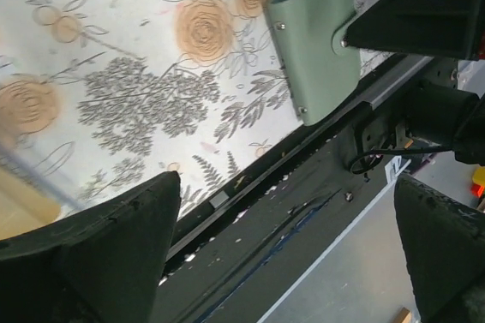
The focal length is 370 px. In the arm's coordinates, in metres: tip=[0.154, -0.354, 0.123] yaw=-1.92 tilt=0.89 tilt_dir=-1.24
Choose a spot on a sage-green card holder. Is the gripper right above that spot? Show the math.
Sage-green card holder: at (310, 11)
Where the gripper would land: (158, 117)
Gap right in the picture ≈ 0.113 m
Gap up in the picture ≈ 0.059 m
Picture right, in the arm's axes = (cos(yaw), sin(yaw)) = (cos(-1.92), sin(-1.92)) = (-0.342, -0.940)
Picture up, in the arm's axes = (-sin(yaw), cos(yaw)) = (0.940, -0.342)
Move = gap right × picture right + gap up × picture up = 0.113 × (-0.342, -0.940) + 0.059 × (0.940, -0.342) = (0.017, -0.126) m
Goal = tip + move = (0.154, -0.354) + (0.017, -0.126) = (0.171, -0.480) m
Distance to move = √(0.017² + (-0.126)²) = 0.127 m
Lined up (within 0.02 m)? 0.127 ≥ 0.02, so no
